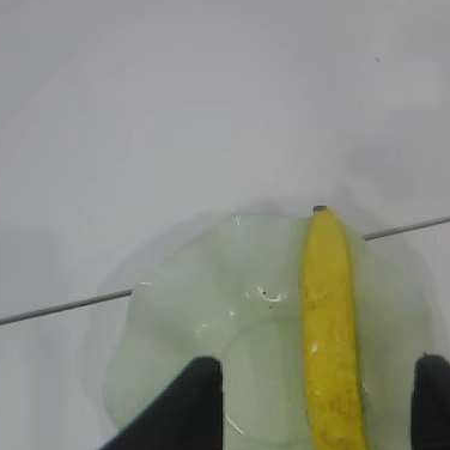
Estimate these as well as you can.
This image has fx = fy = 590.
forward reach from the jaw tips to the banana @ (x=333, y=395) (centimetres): 22.5
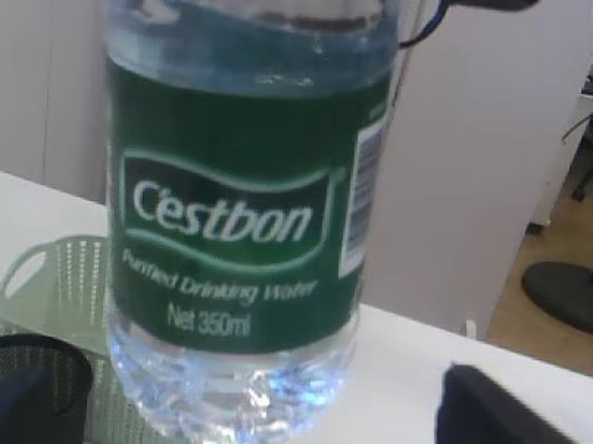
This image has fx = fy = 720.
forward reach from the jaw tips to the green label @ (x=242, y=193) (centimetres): 5.3
